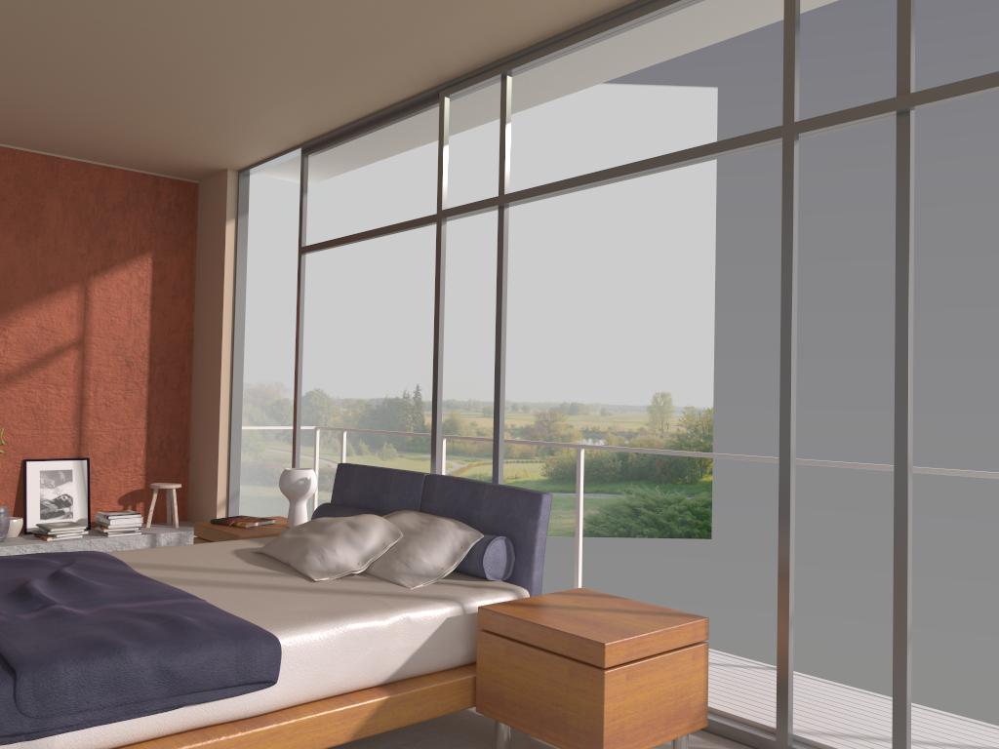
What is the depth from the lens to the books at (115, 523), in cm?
657.5
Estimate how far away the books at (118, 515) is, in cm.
658.2
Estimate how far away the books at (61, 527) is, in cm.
633.1
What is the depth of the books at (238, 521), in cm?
517.8
